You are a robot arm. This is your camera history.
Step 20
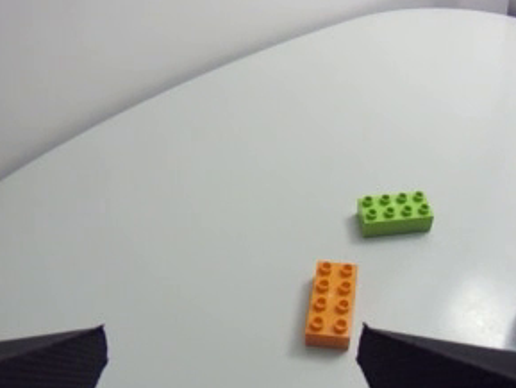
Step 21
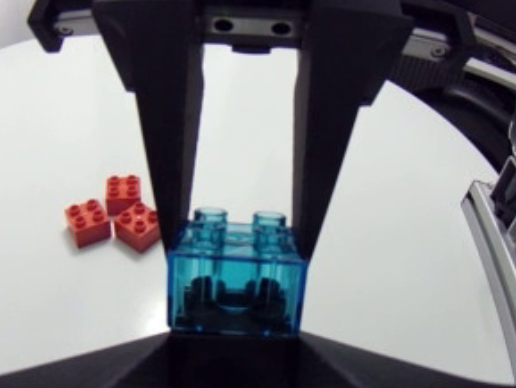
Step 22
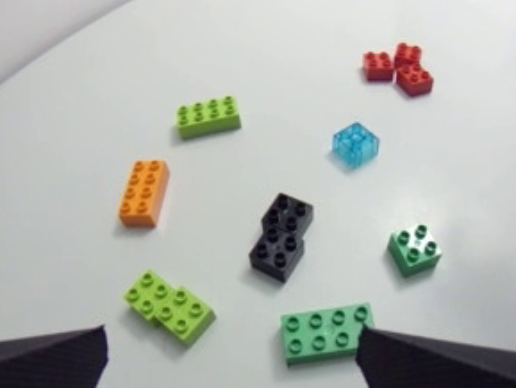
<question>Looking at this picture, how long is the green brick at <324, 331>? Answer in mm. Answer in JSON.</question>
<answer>{"answer_mm": 56}</answer>
